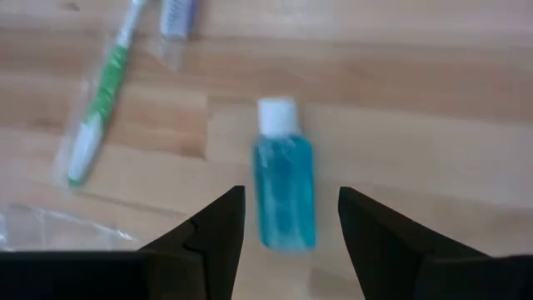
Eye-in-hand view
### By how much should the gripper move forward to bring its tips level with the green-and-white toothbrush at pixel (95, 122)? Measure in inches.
3.7

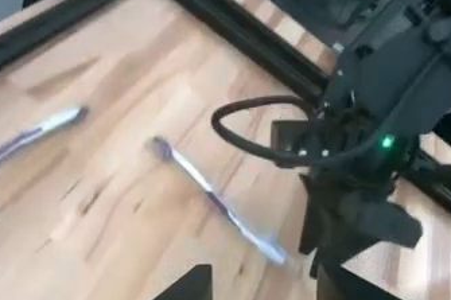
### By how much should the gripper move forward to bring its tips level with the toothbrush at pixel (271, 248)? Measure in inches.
12.7

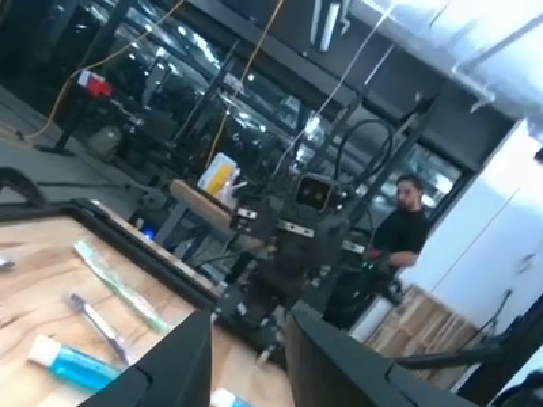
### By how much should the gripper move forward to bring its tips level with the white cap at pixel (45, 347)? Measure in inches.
9.5

